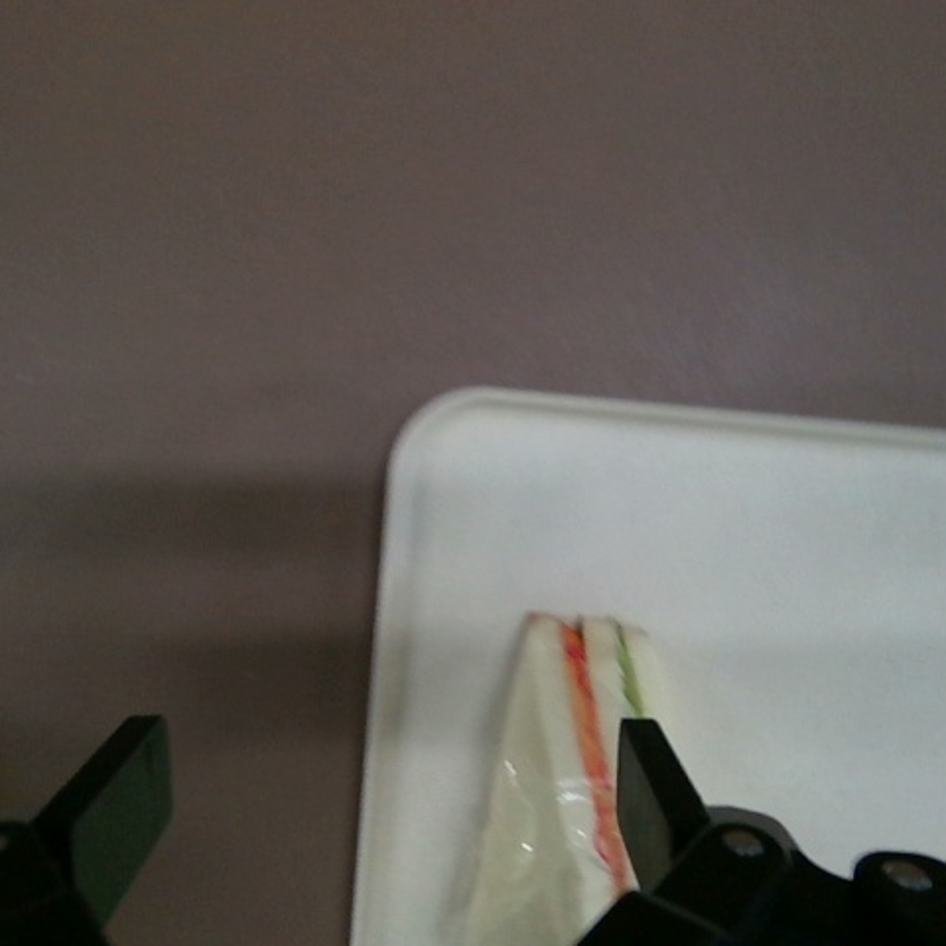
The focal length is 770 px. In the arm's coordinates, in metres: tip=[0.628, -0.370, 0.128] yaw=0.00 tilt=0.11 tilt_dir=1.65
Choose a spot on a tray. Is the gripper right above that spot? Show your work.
Tray: pixel (807, 572)
Spot straight below the gripper: (426, 603)
Gap right in the image ~ 0.144 m
Gap up in the image ~ 0.009 m
Image right, in the arm's axes = (cos(yaw), sin(yaw)) = (cos(0.00), sin(0.00)) = (1.000, 0.000)
Image up, in the arm's axes = (-sin(yaw), cos(yaw)) = (0.000, 1.000)
Move = gap right * image right + gap up * image up = 0.144 * (1.000, 0.000) + 0.009 * (0.000, 1.000) = (0.144, 0.009) m
New position = tip + move = (0.628, -0.370) + (0.144, 0.009) = (0.772, -0.361) m
Length of the move = sqrt(0.144**2 + 0.009**2) = 0.144 m
Lined up (within 0.02 m)? 0.144 >= 0.02, so no
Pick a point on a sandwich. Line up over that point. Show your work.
Sandwich: pixel (578, 785)
Spot straight below the gripper: (426, 603)
Gap right in the image ~ 0.053 m
Gap up in the image ~ -0.060 m
Image right, in the arm's axes = (cos(yaw), sin(yaw)) = (cos(0.00), sin(0.00)) = (1.000, 0.000)
Image up, in the arm's axes = (-sin(yaw), cos(yaw)) = (0.000, 1.000)
Move = gap right * image right + gap up * image up = 0.053 * (1.000, 0.000) + (-0.060) * (0.000, 1.000) = (0.053, -0.060) m
New position = tip + move = (0.628, -0.370) + (0.053, -0.060) = (0.681, -0.430) m
Length of the move = sqrt(0.053**2 + (-0.060)**2) = 0.080 m
Lined up already (within 0.02 m)? 0.080 >= 0.02, so no
